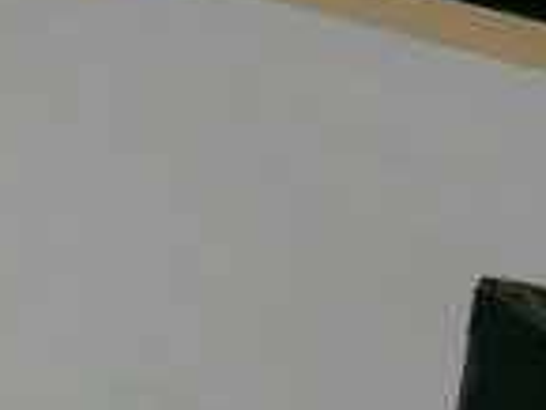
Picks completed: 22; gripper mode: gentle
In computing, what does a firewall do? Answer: A firewall monitors network traffic and blocks connections that its rules don't allow.
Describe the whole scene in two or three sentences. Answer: A plain, pale grey surface fills nearly all of the view. A light tan strip runs along its edge at the upper right, with a small black area beyond it. A dark, blocky shape pokes in at the lower right corner.
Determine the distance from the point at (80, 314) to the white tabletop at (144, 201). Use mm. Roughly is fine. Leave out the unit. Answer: 56
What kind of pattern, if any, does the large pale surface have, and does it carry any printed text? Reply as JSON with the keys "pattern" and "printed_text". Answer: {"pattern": "plain", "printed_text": false}
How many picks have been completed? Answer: 22 picks have been completed.
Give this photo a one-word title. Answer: Emptiness
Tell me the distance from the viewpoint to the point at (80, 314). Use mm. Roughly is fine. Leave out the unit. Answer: 234
